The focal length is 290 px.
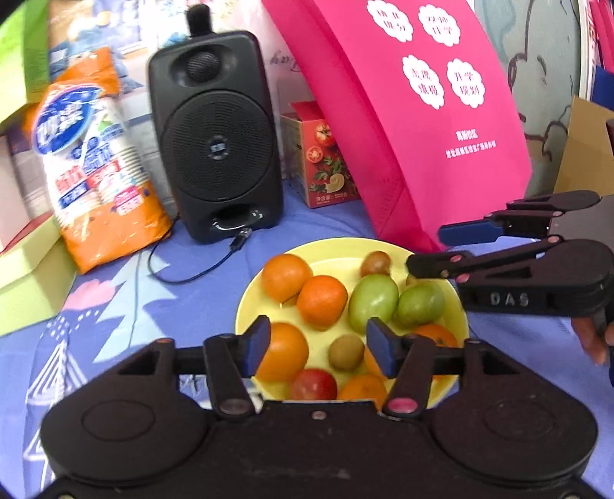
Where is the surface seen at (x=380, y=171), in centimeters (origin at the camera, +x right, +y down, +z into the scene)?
(6.0, -7.8, 26.0)

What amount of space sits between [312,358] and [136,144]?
36.2cm

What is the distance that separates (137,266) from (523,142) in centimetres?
57.4

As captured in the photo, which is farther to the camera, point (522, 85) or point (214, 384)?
point (522, 85)

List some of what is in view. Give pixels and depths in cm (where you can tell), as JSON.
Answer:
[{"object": "pink bag", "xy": [418, 115], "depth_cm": 26.0}, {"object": "black speaker", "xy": [217, 142], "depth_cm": 26.2}, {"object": "tomato carton", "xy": [321, 154], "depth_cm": 32.7}, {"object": "loose cable", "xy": [240, 240]}, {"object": "orange cup pack", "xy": [96, 165], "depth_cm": 25.1}, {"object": "yellow plate", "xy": [338, 250], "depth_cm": 28.2}]

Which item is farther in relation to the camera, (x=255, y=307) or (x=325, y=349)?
(x=255, y=307)

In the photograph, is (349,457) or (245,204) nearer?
(349,457)

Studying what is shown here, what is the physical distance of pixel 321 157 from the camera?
329mm

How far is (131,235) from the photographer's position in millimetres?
295

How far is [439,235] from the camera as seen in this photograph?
22.3cm

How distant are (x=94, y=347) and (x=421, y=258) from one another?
0.992 ft

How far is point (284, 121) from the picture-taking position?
36.0cm

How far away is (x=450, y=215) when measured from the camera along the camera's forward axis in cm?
27.3

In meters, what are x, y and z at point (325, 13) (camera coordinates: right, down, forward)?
(0.009, -0.246, 0.217)

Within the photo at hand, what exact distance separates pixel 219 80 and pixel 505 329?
0.357 metres

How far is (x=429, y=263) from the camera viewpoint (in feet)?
0.608

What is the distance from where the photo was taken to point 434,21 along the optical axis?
27.6 centimetres

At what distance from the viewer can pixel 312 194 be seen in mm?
354
